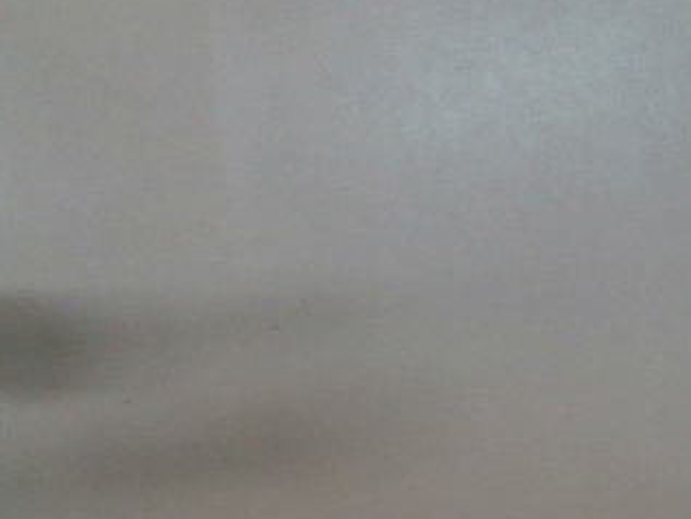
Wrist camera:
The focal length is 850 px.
[request] Looking at this photo, what's the depth of the surface at (27,164)? No need to be exact.
[reply] 63 centimeters
[request] 100 centimeters — is the surface at (1,487) closer than that to the camera? Return a boolean.
[reply] true
[request] please estimate depth for the surface at (646,328)
No need to be exact.
[reply] 63 centimeters
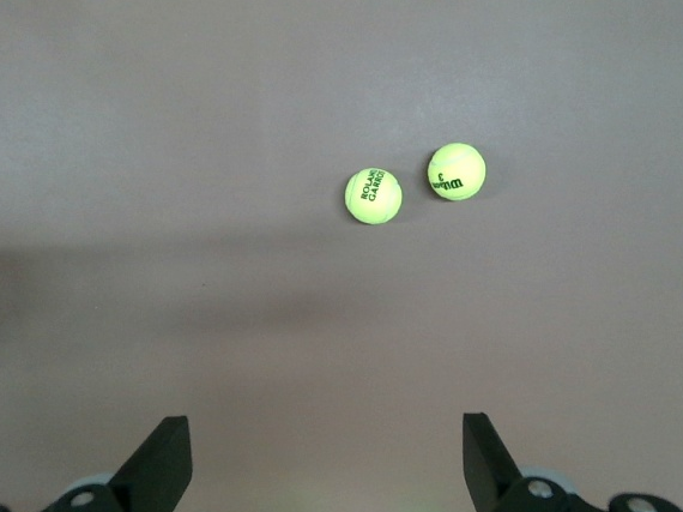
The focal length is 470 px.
[request] Looking at this photo, what's the depth of the surface at (86,200)? No need to be exact.
[reply] 62 centimeters
[request] 8 centimeters — is the surface at (139,483) closer than that to the camera? Return a boolean.
[reply] false
[request] please estimate depth for the surface at (421,96)
No need to be exact.
[reply] 57 centimeters
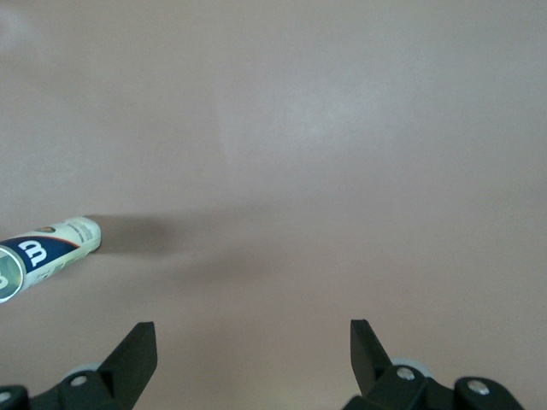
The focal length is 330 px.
[request] Looking at this photo, what's the depth of the surface at (449,351)? No need to be exact.
[reply] 66 centimeters
[request] 30 centimeters — is the surface at (353,17) closer than that to the camera? Return a boolean.
[reply] false
[request] please estimate depth for the surface at (187,136)
No need to be exact.
[reply] 60 centimeters
